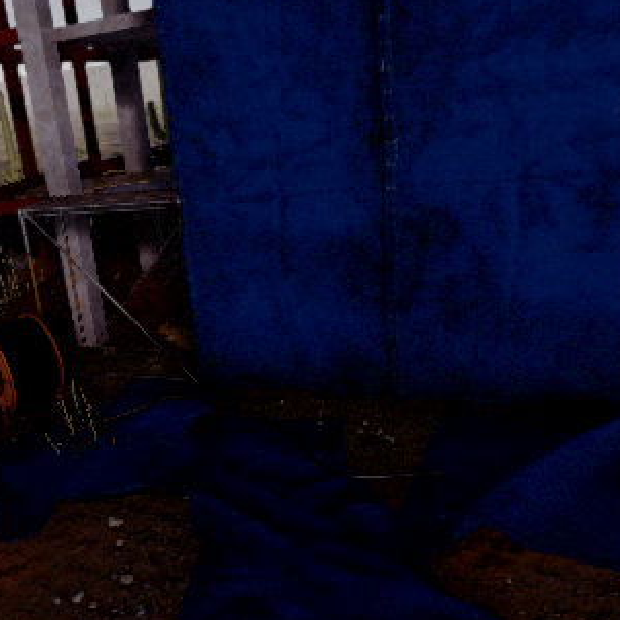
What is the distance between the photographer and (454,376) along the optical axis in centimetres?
1261

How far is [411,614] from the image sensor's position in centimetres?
782

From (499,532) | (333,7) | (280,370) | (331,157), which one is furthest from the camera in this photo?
(280,370)

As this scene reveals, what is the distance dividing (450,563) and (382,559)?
0.87 metres

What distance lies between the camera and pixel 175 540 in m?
9.18

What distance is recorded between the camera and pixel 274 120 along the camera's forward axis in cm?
1171

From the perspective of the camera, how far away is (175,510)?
985 centimetres

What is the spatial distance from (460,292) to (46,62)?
10298 millimetres

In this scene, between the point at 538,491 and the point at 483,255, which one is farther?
the point at 483,255

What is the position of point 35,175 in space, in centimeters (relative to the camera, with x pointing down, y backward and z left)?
(-402, -1831, 816)

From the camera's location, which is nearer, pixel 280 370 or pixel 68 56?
pixel 280 370

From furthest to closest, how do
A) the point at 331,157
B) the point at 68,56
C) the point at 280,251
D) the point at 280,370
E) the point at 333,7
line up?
the point at 68,56
the point at 280,370
the point at 280,251
the point at 331,157
the point at 333,7

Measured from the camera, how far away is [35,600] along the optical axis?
8068 millimetres

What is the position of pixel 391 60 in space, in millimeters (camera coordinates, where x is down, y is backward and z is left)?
(-4036, -11005, -1212)

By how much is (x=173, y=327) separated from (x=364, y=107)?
8.41 meters

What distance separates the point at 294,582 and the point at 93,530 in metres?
3.18

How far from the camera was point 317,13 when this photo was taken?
11.0 meters

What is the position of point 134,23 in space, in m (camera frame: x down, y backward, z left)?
(-6.22, -13.69, 3.83)

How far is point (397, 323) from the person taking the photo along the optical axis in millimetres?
12500

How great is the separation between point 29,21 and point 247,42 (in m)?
6.07

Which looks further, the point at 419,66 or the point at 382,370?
the point at 382,370

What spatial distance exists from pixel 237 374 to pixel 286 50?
634cm

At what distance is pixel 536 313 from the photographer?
11904mm
